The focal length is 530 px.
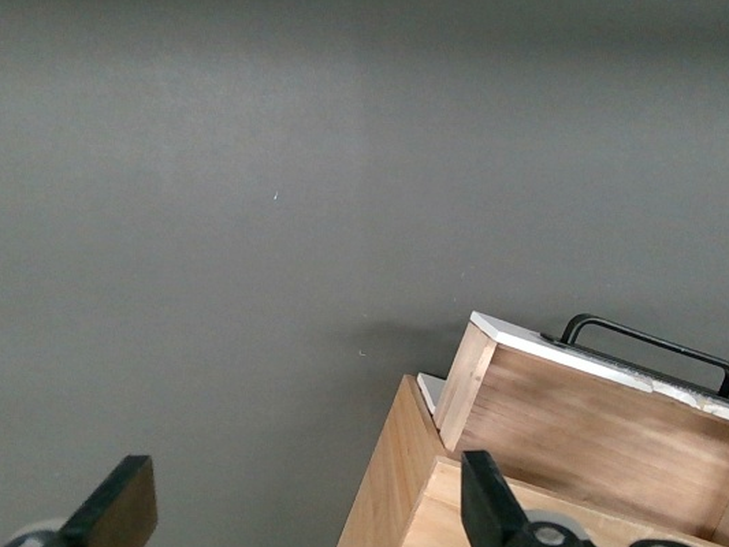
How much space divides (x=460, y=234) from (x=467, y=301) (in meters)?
0.078

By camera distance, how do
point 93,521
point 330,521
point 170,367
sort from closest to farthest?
point 93,521 < point 170,367 < point 330,521

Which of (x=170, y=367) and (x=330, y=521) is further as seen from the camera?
(x=330, y=521)

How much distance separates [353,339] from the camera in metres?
0.616

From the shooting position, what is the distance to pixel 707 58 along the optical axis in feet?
1.931

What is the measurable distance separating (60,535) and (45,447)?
62.2 cm

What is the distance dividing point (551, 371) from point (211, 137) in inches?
16.70

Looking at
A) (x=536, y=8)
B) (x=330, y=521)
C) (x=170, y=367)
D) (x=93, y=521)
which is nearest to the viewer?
(x=93, y=521)

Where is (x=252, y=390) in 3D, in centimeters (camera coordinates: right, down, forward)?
(-13.3, 13.9, 62.0)

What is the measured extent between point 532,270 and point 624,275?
0.108 metres

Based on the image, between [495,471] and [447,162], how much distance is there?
48.9 centimetres

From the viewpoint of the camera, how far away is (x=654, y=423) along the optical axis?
518mm

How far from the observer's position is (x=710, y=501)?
53.2 centimetres

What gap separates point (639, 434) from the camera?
519 mm

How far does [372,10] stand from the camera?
56.2 centimetres

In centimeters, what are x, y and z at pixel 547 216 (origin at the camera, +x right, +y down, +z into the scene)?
(20.6, -6.4, 60.6)

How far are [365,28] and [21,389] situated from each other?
22.47 inches

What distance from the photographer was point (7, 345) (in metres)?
0.596

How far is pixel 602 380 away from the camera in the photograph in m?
0.507

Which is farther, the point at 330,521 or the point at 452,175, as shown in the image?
the point at 330,521

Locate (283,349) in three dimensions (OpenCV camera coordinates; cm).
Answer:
(-9.5, 8.9, 61.4)

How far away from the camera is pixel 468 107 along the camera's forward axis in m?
0.583

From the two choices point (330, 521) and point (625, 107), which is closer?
point (625, 107)
